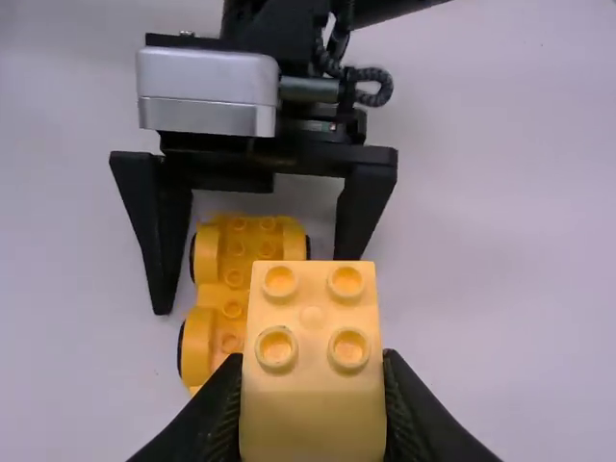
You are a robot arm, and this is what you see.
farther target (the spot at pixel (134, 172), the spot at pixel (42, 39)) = the spot at pixel (42, 39)
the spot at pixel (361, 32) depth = 35 centimetres
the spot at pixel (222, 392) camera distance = 7 centimetres
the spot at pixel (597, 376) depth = 20 centimetres
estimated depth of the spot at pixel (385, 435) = 8 centimetres
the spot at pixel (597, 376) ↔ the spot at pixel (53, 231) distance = 32 centimetres
